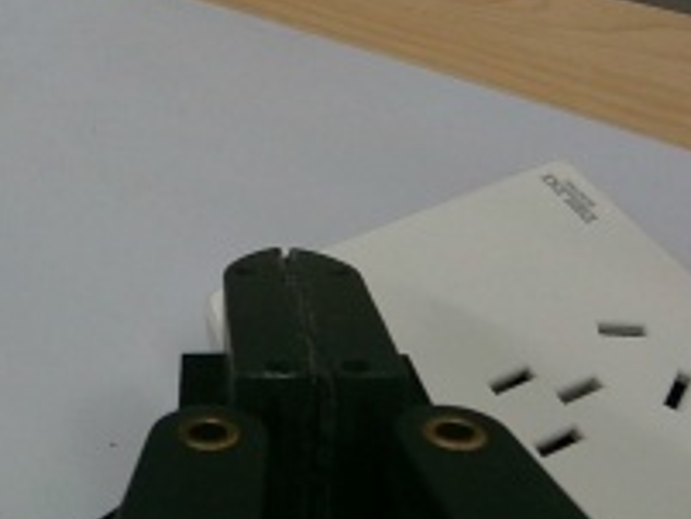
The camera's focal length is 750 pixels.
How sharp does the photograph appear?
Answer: Somewhat soft and slightly blurred.
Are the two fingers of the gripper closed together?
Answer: Yes, the two gripper fingers are pressed together.
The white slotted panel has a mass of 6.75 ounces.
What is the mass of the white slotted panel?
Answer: 6.75 ounces.
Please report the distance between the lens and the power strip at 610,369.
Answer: 13.6cm
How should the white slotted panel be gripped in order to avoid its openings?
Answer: By its outer edges.
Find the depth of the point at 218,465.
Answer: 6.8cm
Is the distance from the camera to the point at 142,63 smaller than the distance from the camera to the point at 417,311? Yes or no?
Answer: no
